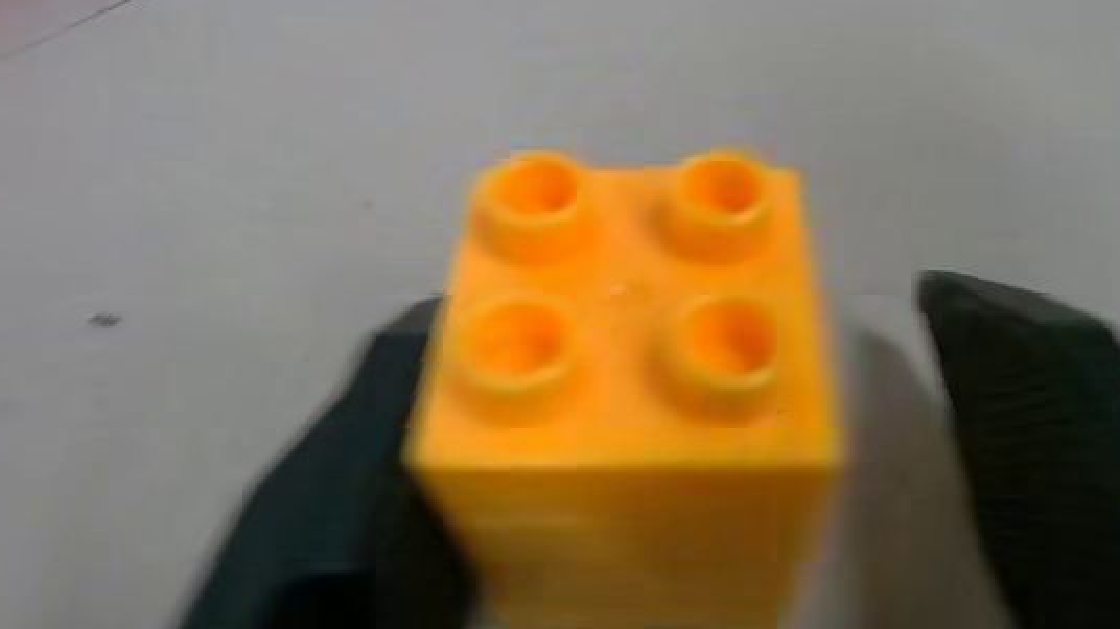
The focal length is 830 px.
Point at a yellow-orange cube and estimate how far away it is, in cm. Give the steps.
Location: (623, 437)
Opposite edges: (418, 391), (832, 391)
Span in the image = 832 - 418 = 414 px
Real span ≈ 3.4 cm
Distance from the camera = focal length × real span / span in the image = 830 × 3.4 / 414 = 6.8 cm
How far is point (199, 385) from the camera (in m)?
0.103
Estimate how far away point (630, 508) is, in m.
0.066
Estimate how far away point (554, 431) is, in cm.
6.3
